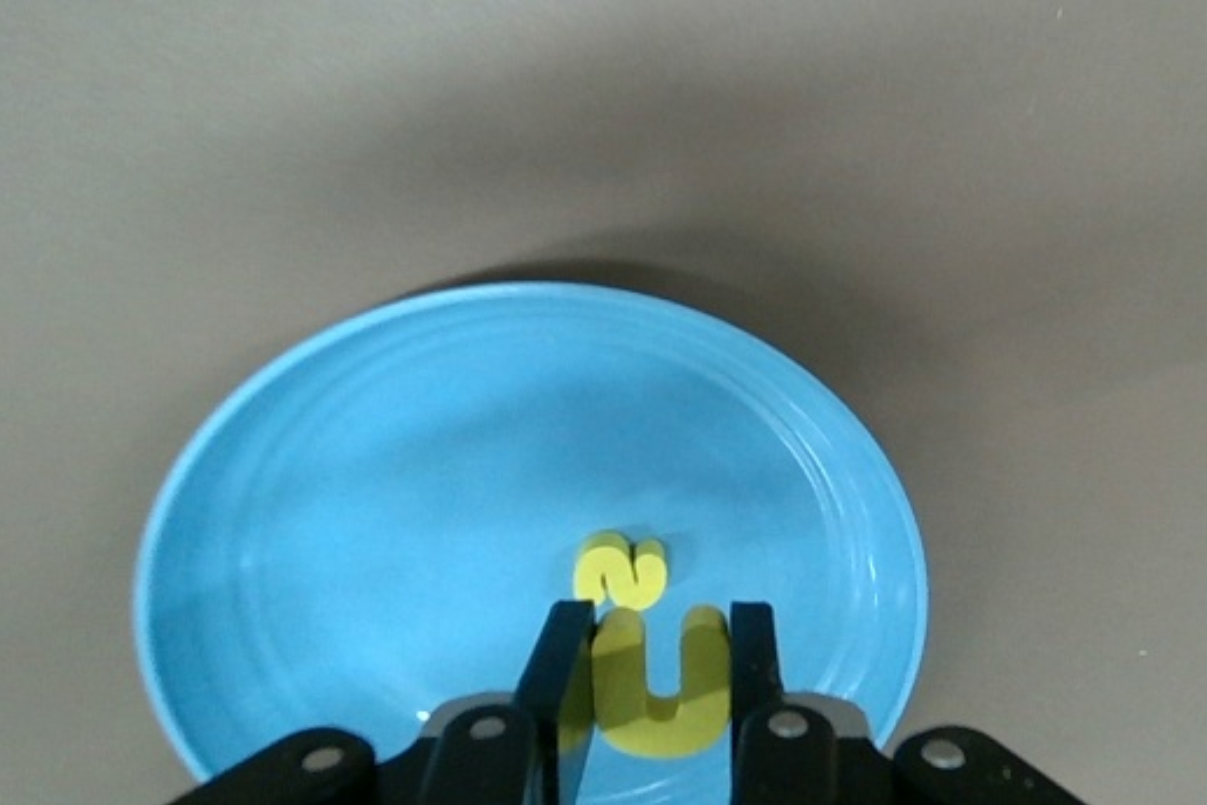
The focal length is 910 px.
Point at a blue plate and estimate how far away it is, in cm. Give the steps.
Position in the image: (373, 520)
Edge pixels: (145, 541), (907, 501)
Apparent size = √((907 - 145)² + (541 - 501)²) = 763 px
True size ≈ 18.1 cm
Depth = focal length × true size / apparent size = 910 × 18.1 / 763 = 21.6 cm
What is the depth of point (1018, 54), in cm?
21.6
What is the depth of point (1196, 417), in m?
0.256
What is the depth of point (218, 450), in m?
0.210
